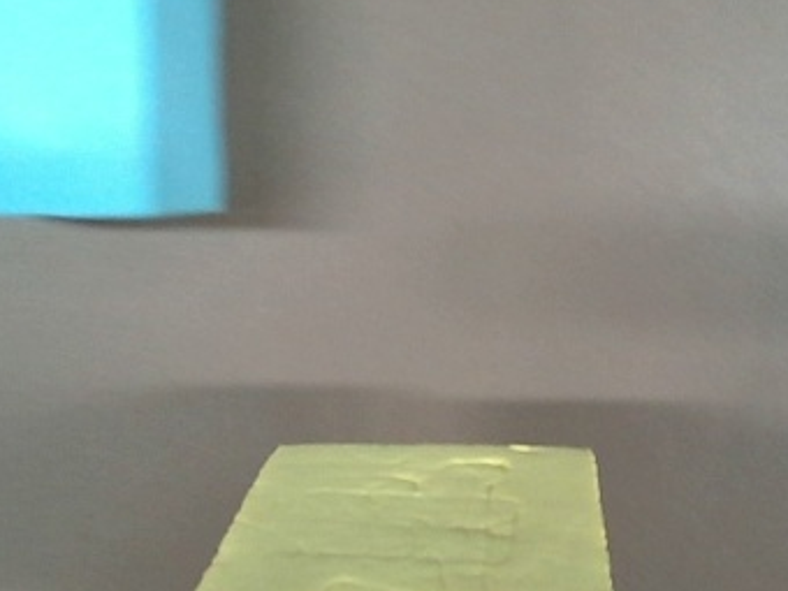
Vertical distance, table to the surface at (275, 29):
0.000 metres
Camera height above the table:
0.247 metres
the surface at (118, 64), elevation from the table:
0.059 metres
